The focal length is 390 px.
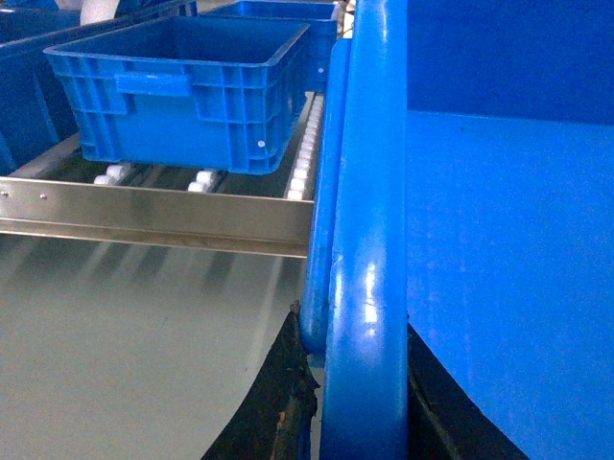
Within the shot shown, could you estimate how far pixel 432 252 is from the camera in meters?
0.255

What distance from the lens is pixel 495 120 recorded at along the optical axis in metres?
0.301

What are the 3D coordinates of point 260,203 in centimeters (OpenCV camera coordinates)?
(-7.5, -4.7, 52.0)

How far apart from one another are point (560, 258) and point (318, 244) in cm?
23.0

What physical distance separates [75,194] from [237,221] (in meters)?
0.230

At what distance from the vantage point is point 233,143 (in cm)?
56.9

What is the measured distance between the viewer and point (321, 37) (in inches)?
34.29

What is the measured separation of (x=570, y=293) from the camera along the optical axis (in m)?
0.241

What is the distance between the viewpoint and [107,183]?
1.897 feet

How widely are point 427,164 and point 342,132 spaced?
21.5cm

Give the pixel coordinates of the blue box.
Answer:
(181, 87)

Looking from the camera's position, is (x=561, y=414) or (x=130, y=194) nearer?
(x=561, y=414)

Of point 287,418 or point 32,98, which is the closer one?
point 287,418

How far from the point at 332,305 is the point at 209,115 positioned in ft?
1.733

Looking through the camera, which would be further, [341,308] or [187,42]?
[187,42]

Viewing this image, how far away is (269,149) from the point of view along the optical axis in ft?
1.931

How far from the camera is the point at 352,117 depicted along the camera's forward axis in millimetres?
95

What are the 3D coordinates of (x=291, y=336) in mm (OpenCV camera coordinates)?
(-6, 22, 85)
